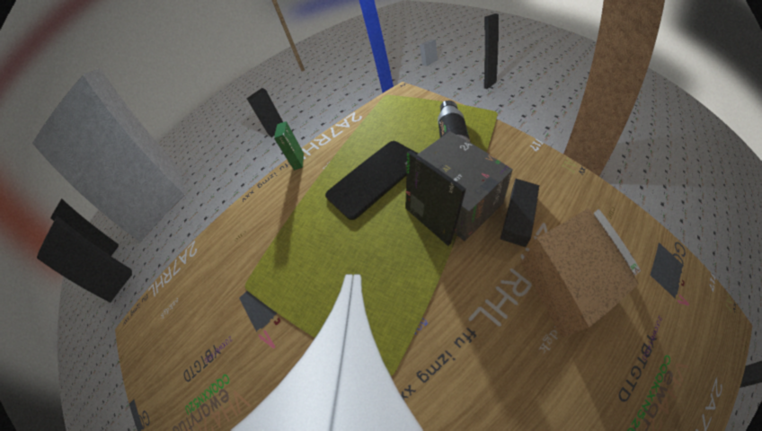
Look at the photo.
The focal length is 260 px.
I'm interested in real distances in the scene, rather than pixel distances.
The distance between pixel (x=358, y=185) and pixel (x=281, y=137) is 142 mm.
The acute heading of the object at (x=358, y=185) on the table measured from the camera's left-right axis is 43 deg.
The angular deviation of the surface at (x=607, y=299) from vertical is 90 deg.
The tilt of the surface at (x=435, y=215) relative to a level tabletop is 78 deg.
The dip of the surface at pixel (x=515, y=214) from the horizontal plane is 0 deg.
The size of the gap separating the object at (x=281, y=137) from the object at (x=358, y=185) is 87 mm.
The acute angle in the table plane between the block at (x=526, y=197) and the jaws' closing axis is 63 deg.
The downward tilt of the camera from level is 54 deg.
